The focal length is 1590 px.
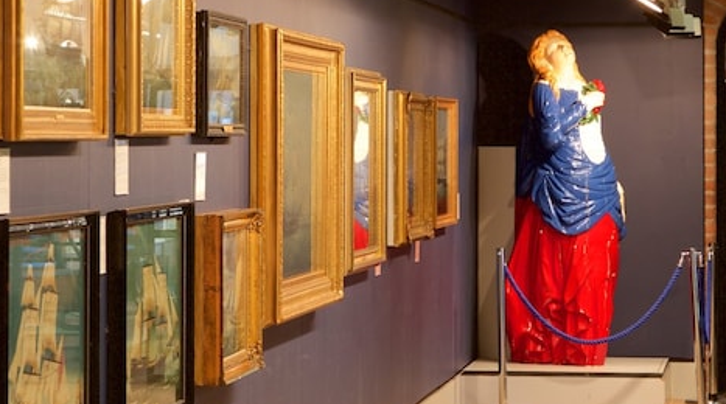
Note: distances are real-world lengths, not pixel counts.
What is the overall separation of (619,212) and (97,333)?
6950 mm

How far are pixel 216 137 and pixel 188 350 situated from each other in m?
0.84

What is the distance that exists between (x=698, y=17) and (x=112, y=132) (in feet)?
25.5

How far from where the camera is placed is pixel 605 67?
38.5 feet

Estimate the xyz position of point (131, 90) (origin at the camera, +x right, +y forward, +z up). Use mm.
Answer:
(-686, 4707, 329)

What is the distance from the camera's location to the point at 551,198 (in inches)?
427

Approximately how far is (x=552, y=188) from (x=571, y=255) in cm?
47

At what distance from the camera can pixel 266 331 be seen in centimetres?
630

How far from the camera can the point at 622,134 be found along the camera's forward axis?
462 inches

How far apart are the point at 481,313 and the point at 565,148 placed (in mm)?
1418

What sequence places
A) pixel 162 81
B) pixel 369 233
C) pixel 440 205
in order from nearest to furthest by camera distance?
pixel 162 81
pixel 369 233
pixel 440 205

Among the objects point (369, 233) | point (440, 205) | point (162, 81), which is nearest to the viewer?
point (162, 81)

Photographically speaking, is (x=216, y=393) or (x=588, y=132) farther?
(x=588, y=132)

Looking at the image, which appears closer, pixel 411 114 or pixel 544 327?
pixel 411 114

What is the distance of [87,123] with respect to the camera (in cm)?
436

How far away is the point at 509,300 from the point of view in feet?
36.6

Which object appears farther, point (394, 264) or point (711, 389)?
point (711, 389)

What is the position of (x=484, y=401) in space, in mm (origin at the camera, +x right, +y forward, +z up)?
(819, 10789, -1349)

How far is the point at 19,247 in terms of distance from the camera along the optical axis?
13.2 ft

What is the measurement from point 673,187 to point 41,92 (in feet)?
27.1

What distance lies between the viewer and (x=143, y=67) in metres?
4.81

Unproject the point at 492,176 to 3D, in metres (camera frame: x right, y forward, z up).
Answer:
(0.93, 11.51, 0.19)

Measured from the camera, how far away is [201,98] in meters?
5.44
